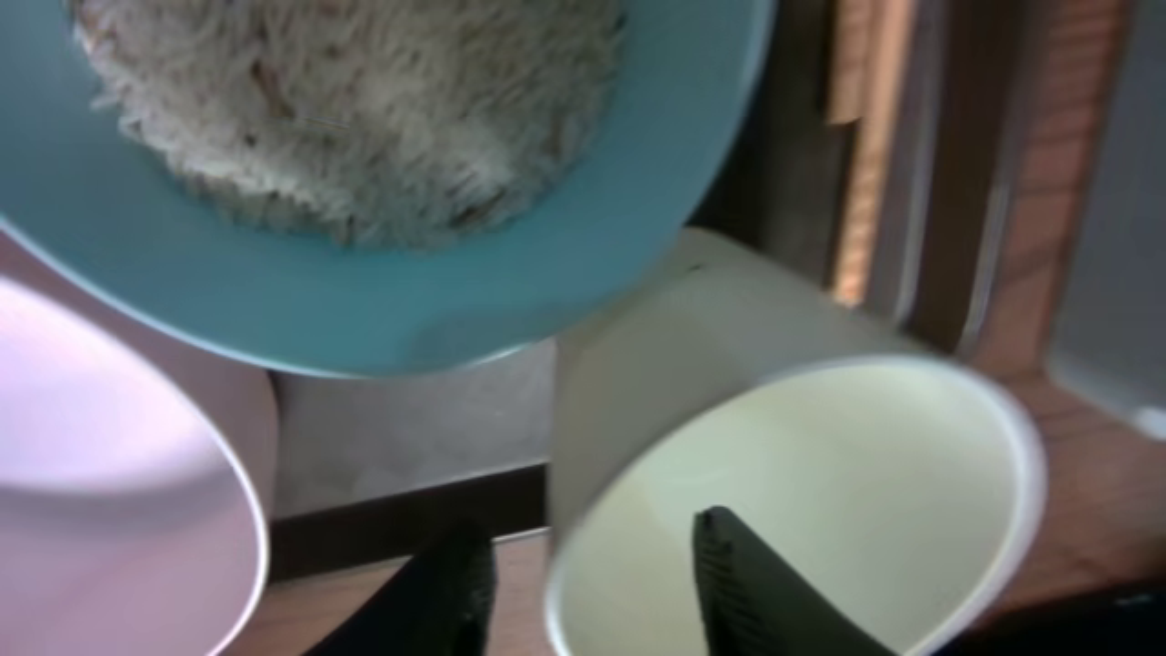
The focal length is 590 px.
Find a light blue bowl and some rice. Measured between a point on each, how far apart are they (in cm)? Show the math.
Light blue bowl: at (301, 307), depth ≈ 11.0 cm
Rice: at (378, 121), depth ≈ 11.4 cm
Offset across the image ≈ 3.8 cm
Depth offset = 11.4 − 11.0 = 0.4 cm
Distance = √(offset across the image² + depth offset²) = √(3.8² + 0.4²) = 3.8 cm
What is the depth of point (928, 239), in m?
0.159
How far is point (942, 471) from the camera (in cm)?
9.9
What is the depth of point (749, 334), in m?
0.082
